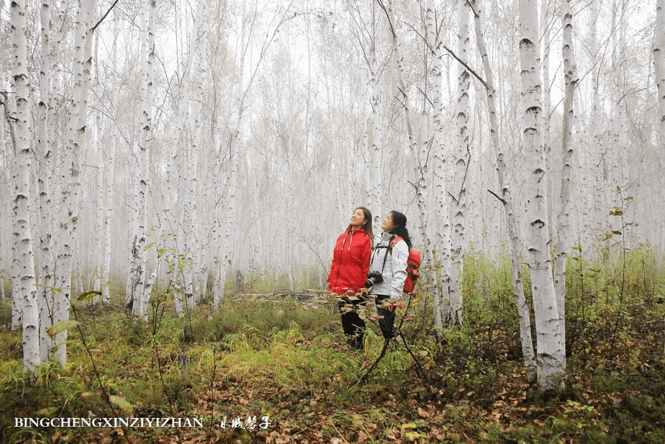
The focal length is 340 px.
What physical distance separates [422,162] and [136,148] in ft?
43.2

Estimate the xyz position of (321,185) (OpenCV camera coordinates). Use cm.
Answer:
(-68, -217, 2044)

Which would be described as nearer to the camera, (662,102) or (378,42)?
(662,102)

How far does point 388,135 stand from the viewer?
43.4ft

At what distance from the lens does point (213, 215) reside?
8305 mm

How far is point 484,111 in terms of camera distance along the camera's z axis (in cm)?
1555

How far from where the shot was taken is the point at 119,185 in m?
24.9

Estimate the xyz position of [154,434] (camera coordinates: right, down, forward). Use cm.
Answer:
(-139, 166, 269)

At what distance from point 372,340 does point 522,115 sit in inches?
124

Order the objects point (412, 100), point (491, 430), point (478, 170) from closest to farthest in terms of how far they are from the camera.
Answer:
point (491, 430), point (412, 100), point (478, 170)

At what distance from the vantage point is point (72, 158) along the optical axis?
12.2 ft

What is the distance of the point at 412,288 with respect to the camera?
4117 millimetres

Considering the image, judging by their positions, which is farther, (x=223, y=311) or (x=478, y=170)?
(x=478, y=170)

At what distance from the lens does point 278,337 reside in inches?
200

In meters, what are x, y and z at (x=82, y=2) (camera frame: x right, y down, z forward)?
(-2.77, -2.43, 3.82)

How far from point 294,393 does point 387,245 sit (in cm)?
192

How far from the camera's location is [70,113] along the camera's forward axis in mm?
3799

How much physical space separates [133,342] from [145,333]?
0.76 feet

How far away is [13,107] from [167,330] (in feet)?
14.9

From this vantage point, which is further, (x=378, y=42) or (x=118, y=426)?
(x=378, y=42)

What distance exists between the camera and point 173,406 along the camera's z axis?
10.2 feet

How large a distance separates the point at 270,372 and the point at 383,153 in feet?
32.9

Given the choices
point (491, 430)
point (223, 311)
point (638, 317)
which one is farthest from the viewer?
point (223, 311)
